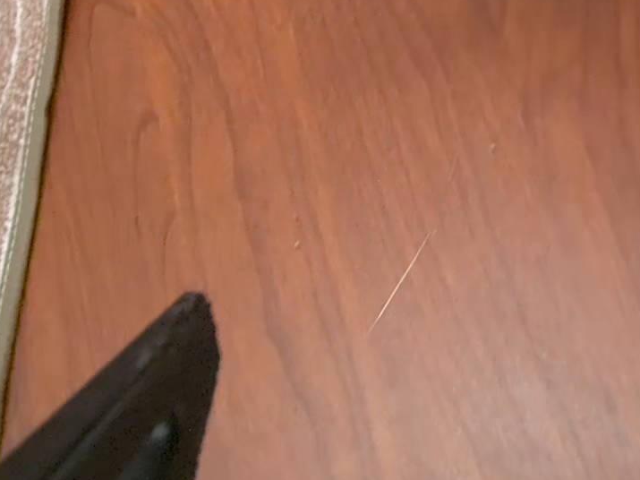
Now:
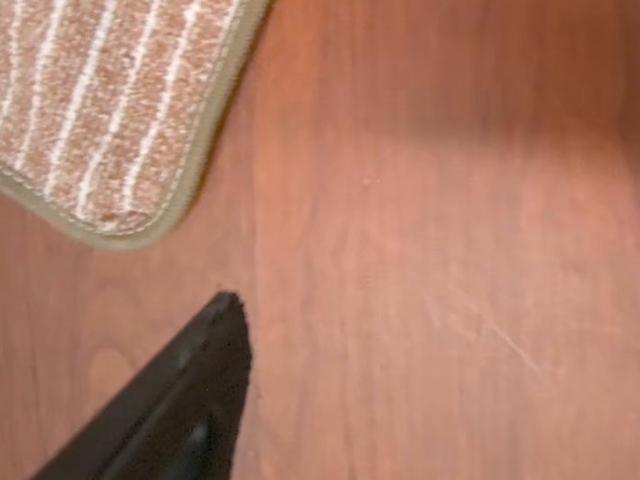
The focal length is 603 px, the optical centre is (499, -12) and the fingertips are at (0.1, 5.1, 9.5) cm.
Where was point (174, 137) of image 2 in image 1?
out of view
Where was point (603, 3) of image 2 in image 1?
[235, 228]
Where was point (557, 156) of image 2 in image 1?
[228, 356]
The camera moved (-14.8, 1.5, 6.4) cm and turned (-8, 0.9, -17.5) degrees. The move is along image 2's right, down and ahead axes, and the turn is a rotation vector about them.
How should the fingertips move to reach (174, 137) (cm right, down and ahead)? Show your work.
Same point in image 1: out of view, so can't triangulate
Depth ≈ 18.7 cm
Right of the camera ≈ -10.1 cm
Down from the camera ≈ 4.3 cm
Offset = (right, down, depth) − fingertips = (-10.1, 4.3, 18.7) − (0.1, 5.1, 9.5) = (-10.2, -0.8, 9.2) cm
If I closed now, would that point be between the fingertips? no
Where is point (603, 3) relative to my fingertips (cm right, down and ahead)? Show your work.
Same point in image 1: (235, 228)
Lens distortion: small
Corrected for the turn = (235, 228) rotated by (8, -0.9, 17.5) degrees = (187, 50)
Disparity in x = 187 − 603 = -416 px
Pixels from centre = 187 − 499 = -312 px
Depth = (focal length × move right − pixels from centre × move ahead) / disparity = (603 × (-14.8) − (-312) × 6.4) / (-416) = (-8924.4 − (-1996.8)) / (-416) = -6927.6 / (-416) = 16.7 cm
Right of the camera = (x − centre x) × depth / focal length = (603 − 499) × 16.7 / 603 = 2.9 cm
Down from the camera = (y − centre y) × depth / focal length = (3 − (-12)) × 16.7 / 603 = 0.4 cm
Offset = (right, down, depth) − fingertips = (2.9, 0.4, 16.7) − (0.1, 5.1, 9.5) = (2.8, -4.7, 7.2) cm
If I closed now, would that point be between the fingertips? no
